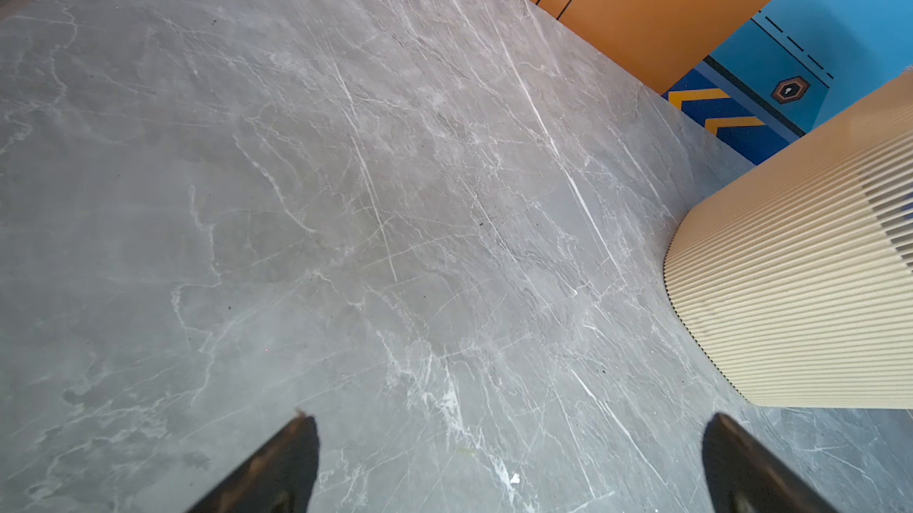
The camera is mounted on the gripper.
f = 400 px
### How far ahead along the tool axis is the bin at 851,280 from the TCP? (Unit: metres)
0.182 m

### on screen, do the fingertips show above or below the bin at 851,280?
below

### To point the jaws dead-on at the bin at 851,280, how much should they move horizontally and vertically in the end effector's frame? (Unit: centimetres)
right by 25.7 cm, then down by 9.1 cm

